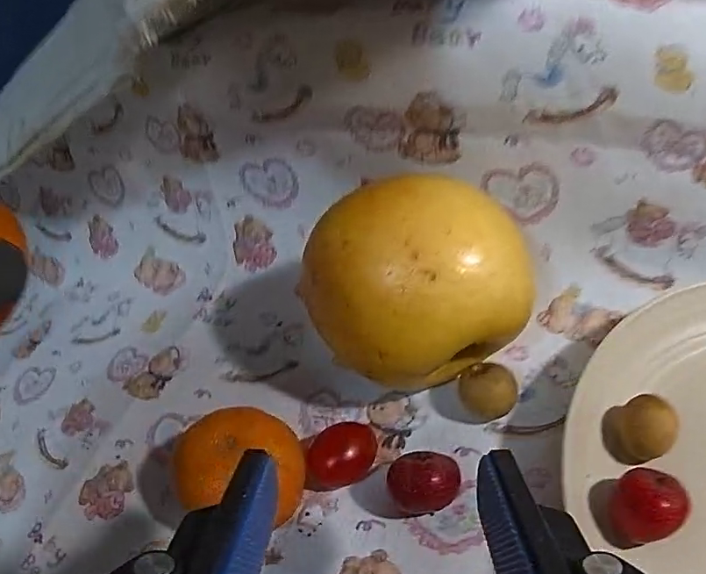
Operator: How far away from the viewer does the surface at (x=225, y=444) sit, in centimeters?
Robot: 18.0cm
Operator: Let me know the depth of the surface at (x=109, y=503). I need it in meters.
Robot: 0.215m
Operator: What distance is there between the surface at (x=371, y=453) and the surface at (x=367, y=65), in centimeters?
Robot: 15.9cm
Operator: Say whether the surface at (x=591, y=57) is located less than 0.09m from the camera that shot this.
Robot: no
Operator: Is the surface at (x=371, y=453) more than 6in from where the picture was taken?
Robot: yes
